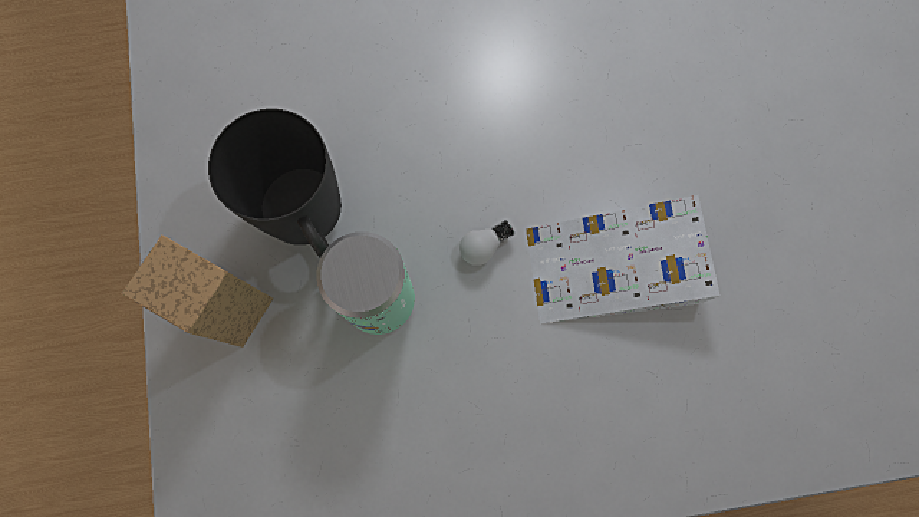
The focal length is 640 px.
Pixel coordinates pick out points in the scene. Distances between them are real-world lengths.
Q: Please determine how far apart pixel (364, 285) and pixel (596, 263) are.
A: 22.5 cm
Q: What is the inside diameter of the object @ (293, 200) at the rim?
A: 9.1 cm
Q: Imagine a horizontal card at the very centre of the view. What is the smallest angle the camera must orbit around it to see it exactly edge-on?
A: 77°
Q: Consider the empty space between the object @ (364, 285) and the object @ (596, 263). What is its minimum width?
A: 11.2 cm
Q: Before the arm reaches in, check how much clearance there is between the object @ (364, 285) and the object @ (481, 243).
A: 5.2 cm
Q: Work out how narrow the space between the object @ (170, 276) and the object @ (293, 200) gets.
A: 4.1 cm
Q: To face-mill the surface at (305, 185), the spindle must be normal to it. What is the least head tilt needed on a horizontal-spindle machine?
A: 90°
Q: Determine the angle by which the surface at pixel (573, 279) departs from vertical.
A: 72°
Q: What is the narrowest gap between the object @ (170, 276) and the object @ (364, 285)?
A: 6.5 cm
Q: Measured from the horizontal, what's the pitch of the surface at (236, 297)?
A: 90°
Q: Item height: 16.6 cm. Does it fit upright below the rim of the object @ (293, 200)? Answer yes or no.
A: no
